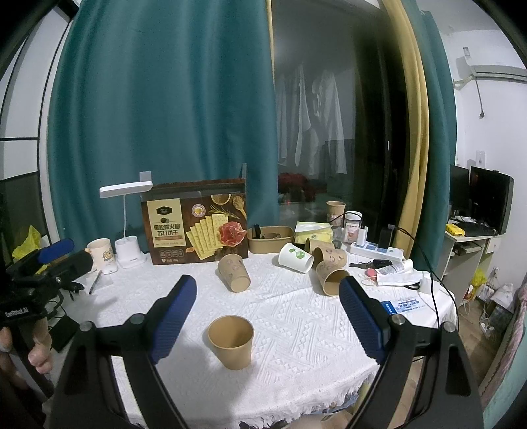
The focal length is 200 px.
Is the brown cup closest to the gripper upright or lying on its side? It's standing upright.
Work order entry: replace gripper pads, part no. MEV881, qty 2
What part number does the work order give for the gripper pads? The part number is MEV881.
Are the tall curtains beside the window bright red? No, they're teal, with a yellow one on the right.
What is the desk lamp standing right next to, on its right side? the dark printed food box
Of the white tablecloth seen at (296, 317) and the white desk lamp seen at (128, 252), which lies nearer to the camera? white tablecloth
Is the item seen at (271, 242) more than 5 inches in width? yep
The printed brown cup seen at (234, 272) from the mug seen at (100, 252), distance in inches? No need to be exact. Leave out the unit. 19
